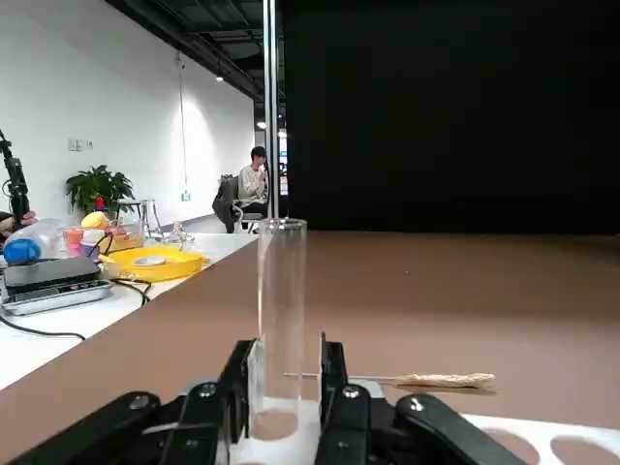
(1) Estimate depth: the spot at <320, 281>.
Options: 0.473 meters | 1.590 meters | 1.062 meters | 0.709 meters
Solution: 0.709 meters
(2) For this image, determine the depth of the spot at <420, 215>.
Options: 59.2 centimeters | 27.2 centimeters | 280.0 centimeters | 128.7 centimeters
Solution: 128.7 centimeters
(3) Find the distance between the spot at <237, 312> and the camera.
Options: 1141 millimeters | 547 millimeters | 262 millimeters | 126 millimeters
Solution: 547 millimeters
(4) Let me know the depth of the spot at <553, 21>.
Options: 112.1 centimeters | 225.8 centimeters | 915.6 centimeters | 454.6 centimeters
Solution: 112.1 centimeters
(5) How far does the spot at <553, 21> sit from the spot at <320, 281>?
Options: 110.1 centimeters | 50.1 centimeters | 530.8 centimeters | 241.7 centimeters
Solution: 110.1 centimeters
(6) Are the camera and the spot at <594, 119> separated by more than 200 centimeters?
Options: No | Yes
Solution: No
